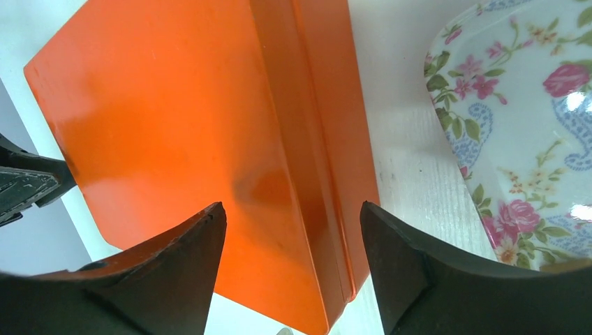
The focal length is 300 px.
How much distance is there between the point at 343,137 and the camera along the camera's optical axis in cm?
15.6

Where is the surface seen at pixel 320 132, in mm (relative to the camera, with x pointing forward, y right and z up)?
(141, 11, 18)

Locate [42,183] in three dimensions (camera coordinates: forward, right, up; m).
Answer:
(0.292, -0.248, -0.013)

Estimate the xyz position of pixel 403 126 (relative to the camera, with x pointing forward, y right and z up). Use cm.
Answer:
(16.9, 6.0, 2.4)

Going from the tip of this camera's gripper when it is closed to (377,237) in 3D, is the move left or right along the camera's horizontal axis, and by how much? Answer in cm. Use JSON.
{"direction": "right", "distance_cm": 3.4}

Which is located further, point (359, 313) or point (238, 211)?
point (359, 313)

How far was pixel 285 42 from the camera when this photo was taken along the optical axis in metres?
0.123

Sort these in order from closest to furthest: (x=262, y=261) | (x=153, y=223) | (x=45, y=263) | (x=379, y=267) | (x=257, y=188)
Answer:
(x=379, y=267) < (x=257, y=188) < (x=262, y=261) < (x=153, y=223) < (x=45, y=263)

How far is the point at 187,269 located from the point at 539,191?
0.515 feet

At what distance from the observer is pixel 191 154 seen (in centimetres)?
17.1

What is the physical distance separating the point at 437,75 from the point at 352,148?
2.12 inches

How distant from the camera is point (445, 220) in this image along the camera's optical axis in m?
0.176

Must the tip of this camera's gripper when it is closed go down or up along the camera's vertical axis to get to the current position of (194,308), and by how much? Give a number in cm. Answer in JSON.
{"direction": "down", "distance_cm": 2.9}

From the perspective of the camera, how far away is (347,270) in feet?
0.529

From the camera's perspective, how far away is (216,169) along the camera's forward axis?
0.528 feet

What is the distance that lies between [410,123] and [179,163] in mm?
136

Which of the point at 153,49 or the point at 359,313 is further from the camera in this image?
the point at 359,313

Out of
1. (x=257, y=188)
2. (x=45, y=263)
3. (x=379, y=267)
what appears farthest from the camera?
(x=45, y=263)

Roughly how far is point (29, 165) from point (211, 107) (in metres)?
0.318

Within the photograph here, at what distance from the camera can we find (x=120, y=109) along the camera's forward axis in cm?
20.5

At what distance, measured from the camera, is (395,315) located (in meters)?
0.100

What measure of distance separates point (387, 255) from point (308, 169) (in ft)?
0.163

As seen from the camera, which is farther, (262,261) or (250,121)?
(262,261)

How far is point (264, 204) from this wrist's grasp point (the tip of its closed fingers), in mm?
15

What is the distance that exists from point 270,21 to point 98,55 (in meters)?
0.145

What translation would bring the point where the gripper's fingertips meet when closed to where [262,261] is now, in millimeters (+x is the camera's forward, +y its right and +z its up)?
(17, -18, -33)

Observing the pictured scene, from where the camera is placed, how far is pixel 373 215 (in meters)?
0.128
